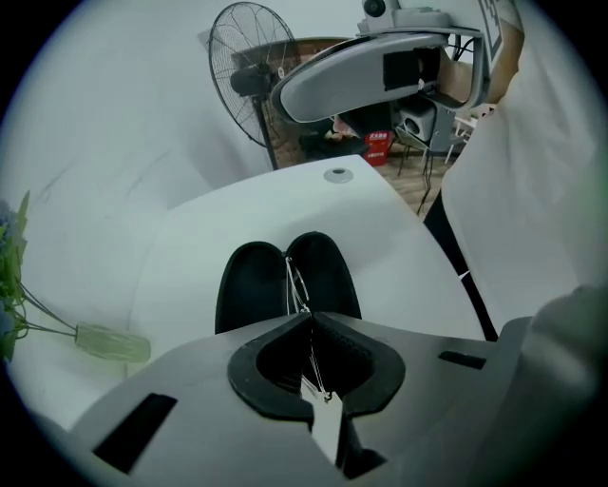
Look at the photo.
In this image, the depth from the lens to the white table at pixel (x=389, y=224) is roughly 21 cm.
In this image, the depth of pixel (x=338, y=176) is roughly 30 cm.
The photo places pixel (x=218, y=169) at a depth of 71 cm.
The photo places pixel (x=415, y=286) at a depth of 15 cm.
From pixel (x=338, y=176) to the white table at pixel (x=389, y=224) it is 16 cm.
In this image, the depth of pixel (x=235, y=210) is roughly 29 cm.
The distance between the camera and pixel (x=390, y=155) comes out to 151 cm.
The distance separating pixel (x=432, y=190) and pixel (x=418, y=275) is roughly 162 cm.
